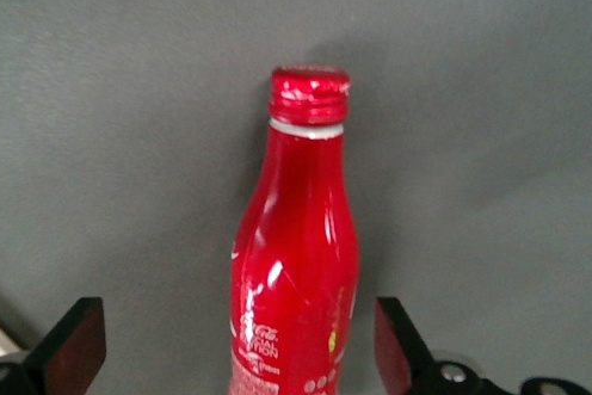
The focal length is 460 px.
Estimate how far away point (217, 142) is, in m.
0.191
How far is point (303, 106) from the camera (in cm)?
15.1
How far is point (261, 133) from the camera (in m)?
0.190
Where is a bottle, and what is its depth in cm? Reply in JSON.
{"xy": [296, 252], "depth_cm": 15.6}
